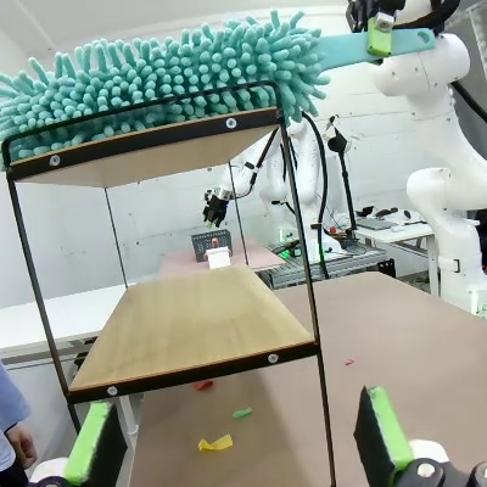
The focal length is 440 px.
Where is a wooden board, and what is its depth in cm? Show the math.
Position in the image: (161, 151)
Endpoints: (18, 181), (274, 128)
Apparent span = √((274 - 18)² + (181 - 128)²) = 261 px
True span ≈ 19.4 cm
Depth = focal length · true span / apparent span = 440 · 19.4 / 261 = 32.7 cm
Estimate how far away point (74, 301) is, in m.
1.52
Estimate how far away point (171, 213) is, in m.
3.60
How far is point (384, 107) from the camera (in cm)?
361.9
